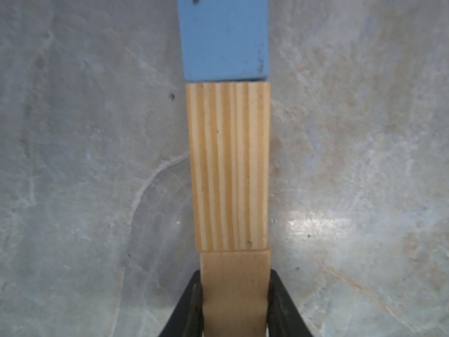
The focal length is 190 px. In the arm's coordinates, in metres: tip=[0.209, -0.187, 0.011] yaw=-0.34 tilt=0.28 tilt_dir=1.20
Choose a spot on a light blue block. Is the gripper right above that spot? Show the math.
Light blue block: pixel (224, 39)
Going straight down, the gripper lands at: (235, 277)
Gap right in the picture ≈ -0.003 m
Gap up in the picture ≈ 0.093 m
Picture right, in the arm's axes = (cos(yaw), sin(yaw)) = (cos(-0.34), sin(-0.34)) = (0.943, -0.333)
Picture up, in the arm's axes = (-sin(yaw), cos(yaw)) = (0.333, 0.943)
Move = gap right · picture right + gap up · picture up = -0.003 · (0.943, -0.333) + 0.093 · (0.333, 0.943) = (0.028, 0.089) m
Target = tip + move = (0.209, -0.187) + (0.028, 0.089) = (0.237, -0.098) m
Distance to move = √(0.028² + 0.089²) = 0.093 m
Lined up (within 0.02 m)? 0.093 ≥ 0.02, so no
